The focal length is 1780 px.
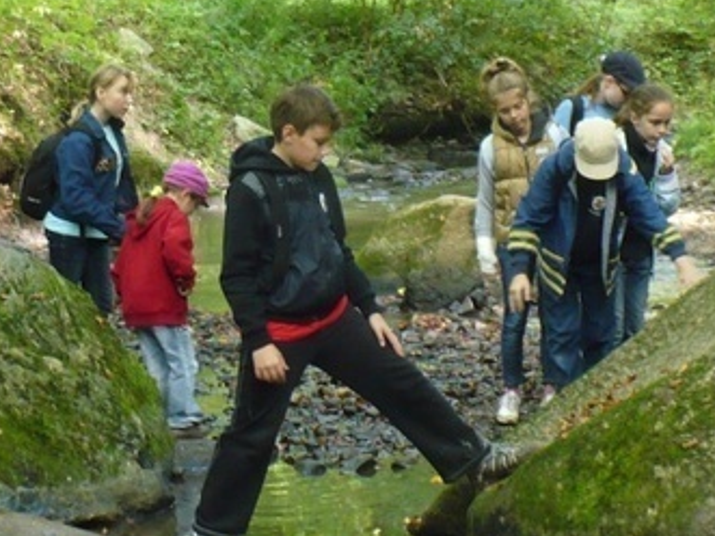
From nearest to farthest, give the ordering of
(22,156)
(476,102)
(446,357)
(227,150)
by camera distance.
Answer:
(446,357), (22,156), (227,150), (476,102)

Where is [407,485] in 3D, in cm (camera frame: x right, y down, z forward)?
(27, 120, 982)

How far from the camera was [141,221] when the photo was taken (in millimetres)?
10169

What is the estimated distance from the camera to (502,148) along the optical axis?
1038cm

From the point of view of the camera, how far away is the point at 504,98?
407 inches

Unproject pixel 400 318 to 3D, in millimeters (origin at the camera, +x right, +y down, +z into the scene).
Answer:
(354, 420, 14679)

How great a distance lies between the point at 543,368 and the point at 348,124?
16.2 meters

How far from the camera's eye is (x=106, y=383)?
30.7 feet

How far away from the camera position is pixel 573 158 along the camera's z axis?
9.32 meters

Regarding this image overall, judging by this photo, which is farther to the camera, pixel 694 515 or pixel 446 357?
pixel 446 357

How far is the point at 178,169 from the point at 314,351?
2.52 metres

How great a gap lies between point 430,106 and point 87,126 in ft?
57.3

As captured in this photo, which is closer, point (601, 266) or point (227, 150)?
point (601, 266)

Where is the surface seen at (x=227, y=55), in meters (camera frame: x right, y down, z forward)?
(-1.90, -3.10, 26.21)

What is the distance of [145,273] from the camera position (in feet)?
33.0

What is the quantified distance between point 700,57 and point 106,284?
17.5 meters

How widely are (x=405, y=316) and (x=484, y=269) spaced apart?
434 cm

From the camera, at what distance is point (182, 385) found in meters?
10.6

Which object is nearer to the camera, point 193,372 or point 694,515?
point 694,515

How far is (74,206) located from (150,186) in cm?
968

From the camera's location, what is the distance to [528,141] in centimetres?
1047

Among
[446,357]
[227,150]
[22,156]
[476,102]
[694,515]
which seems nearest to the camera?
[694,515]

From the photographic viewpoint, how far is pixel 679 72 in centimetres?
2706
